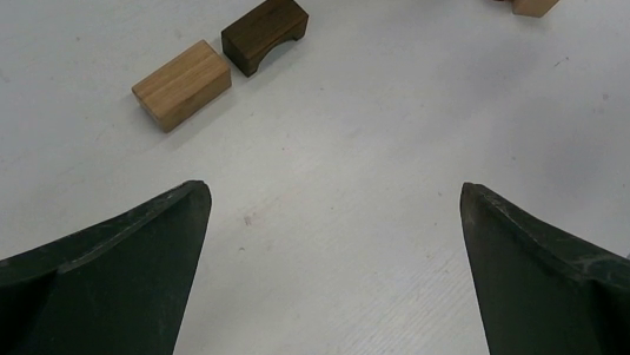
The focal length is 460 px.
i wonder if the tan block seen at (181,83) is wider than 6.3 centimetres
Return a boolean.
False
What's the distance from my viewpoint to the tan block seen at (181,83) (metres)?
Around 0.308 metres
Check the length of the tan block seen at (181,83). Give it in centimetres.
Around 6.2 centimetres
